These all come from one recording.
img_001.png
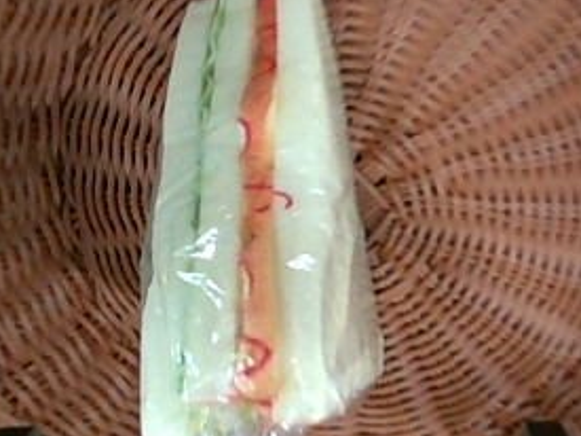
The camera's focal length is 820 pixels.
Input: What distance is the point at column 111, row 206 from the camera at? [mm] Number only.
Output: 326
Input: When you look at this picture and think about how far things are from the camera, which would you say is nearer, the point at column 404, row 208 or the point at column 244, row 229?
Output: point at column 244, row 229
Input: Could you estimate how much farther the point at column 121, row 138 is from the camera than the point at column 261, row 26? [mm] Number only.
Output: 58
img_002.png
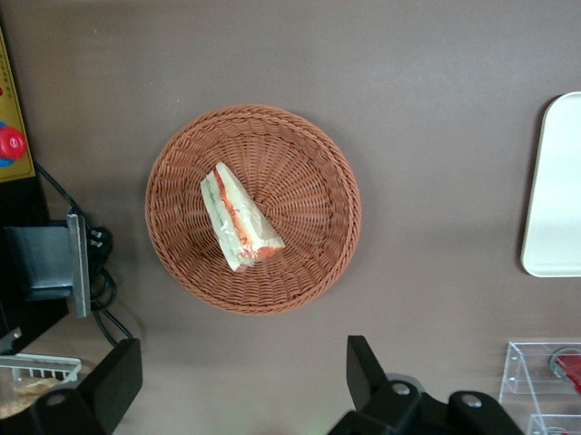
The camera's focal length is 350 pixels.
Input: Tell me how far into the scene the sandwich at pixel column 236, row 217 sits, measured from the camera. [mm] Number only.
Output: 432
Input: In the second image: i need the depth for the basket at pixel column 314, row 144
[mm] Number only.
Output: 453
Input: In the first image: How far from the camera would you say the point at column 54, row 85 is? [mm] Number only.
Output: 311
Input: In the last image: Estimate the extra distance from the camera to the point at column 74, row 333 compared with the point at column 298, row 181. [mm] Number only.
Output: 101
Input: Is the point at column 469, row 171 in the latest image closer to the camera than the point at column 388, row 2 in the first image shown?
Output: No
